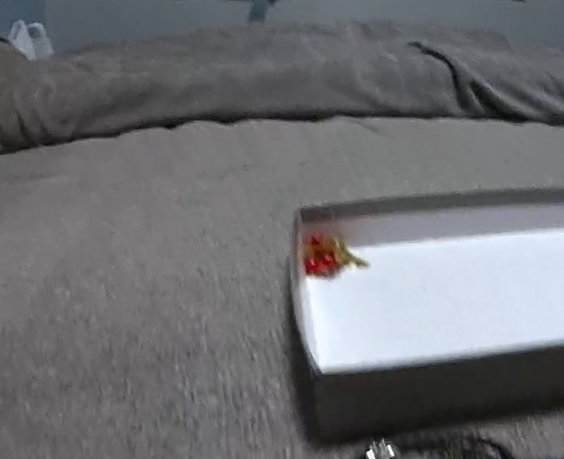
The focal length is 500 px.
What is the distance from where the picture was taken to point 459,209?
35.3 cm

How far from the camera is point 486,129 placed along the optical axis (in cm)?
69.6

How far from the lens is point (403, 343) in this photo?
248 millimetres

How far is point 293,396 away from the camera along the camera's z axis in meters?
0.221

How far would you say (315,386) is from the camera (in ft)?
0.598

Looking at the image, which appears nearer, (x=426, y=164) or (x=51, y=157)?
(x=426, y=164)

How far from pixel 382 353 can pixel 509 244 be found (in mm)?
159

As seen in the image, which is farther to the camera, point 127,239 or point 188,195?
point 188,195

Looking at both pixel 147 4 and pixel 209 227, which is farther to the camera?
pixel 147 4

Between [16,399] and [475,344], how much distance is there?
252 millimetres

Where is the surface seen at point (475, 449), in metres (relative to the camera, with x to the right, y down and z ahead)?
(0.074, 0.085, 0.171)

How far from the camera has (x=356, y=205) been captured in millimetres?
353

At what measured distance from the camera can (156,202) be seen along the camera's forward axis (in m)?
0.495

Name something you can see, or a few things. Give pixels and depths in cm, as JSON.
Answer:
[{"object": "shallow grey tray", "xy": [533, 375], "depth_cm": 17.9}, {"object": "grey bed cover", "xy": [68, 326], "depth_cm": 30.1}]

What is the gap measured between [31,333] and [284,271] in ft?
0.580

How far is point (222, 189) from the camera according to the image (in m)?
0.505

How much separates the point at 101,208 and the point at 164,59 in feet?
1.835

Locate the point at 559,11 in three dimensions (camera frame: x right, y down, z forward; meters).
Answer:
(1.272, -1.178, 2.088)
